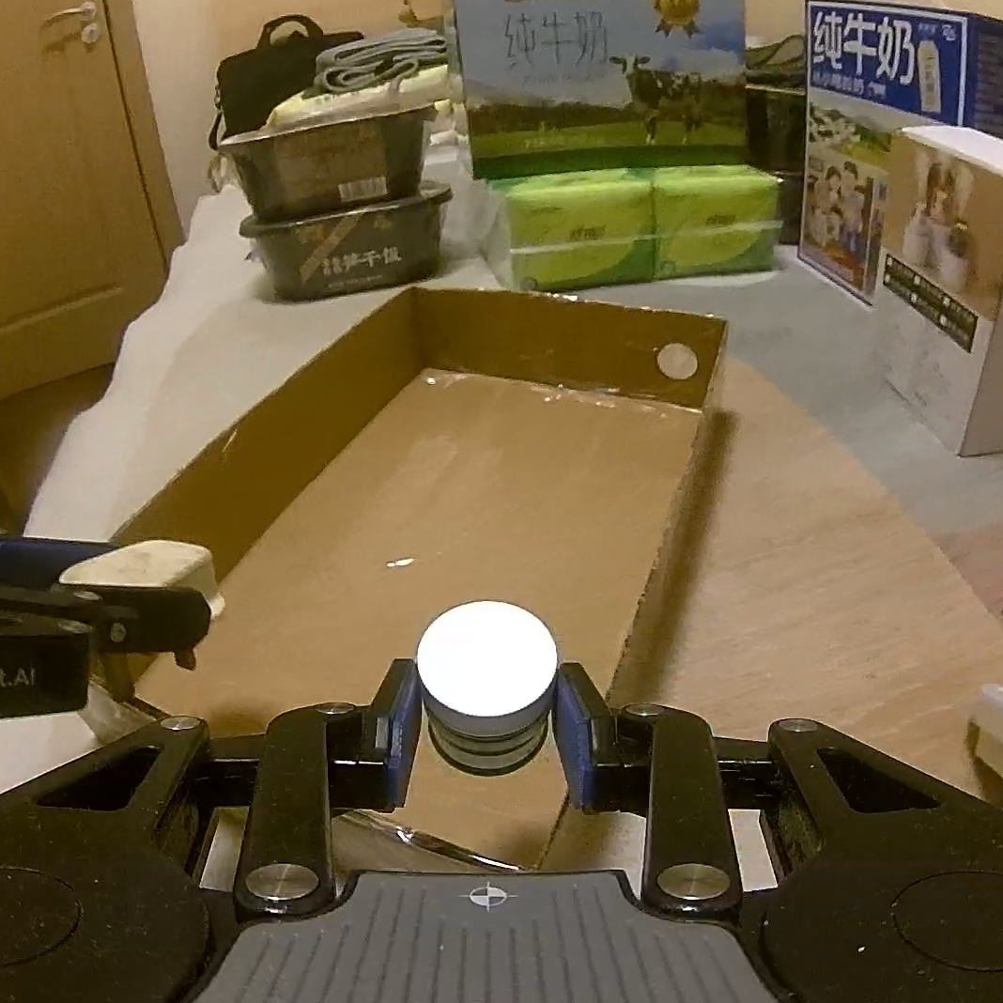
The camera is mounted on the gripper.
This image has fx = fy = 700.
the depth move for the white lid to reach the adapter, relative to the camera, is farther
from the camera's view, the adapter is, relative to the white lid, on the left.
